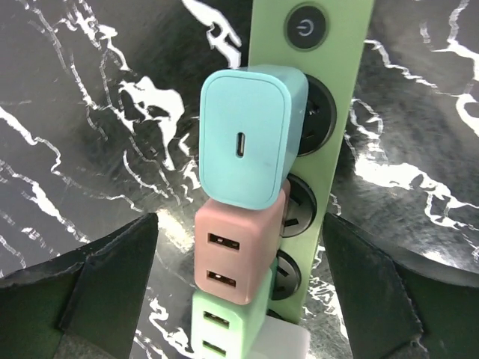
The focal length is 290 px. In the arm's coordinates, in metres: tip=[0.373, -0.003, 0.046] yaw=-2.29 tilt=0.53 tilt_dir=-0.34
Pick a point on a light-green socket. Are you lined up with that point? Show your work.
Light-green socket: at (341, 67)
Going straight down, the gripper lands at: (238, 220)
Error right in the image ≈ 0.043 m
Error up in the image ≈ 0.072 m
Image right, in the arm's axes = (cos(yaw), sin(yaw)) = (cos(-2.29), sin(-2.29)) = (-0.659, -0.752)
Image up, in the arm's axes = (-sin(yaw), cos(yaw)) = (0.752, -0.659)
Move = error right × image right + error up × image up = 0.043 × (-0.659, -0.752) + 0.072 × (0.752, -0.659) = (0.026, -0.080) m
Goal = tip + move = (0.373, -0.003) + (0.026, -0.080) = (0.399, -0.083) m
Distance to move = √(0.026² + (-0.080)²) = 0.084 m
Lined up (within 0.02 m)? 0.084 ≥ 0.02, so no
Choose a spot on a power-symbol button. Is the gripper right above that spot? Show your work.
Power-symbol button: at (305, 28)
Going straight down, the gripper lands at: (238, 220)
Error right in the image ≈ 0.028 m
Error up in the image ≈ 0.087 m
Image right, in the arm's axes = (cos(yaw), sin(yaw)) = (cos(-2.29), sin(-2.29)) = (-0.659, -0.752)
Image up, in the arm's axes = (-sin(yaw), cos(yaw)) = (0.752, -0.659)
Move = error right × image right + error up × image up = 0.028 × (-0.659, -0.752) + 0.087 × (0.752, -0.659) = (0.047, -0.078) m
Goal = tip + move = (0.373, -0.003) + (0.047, -0.078) = (0.420, -0.081) m
Distance to move = √(0.047² + (-0.078)²) = 0.091 m
Lined up (within 0.02 m)? 0.091 ≥ 0.02, so no
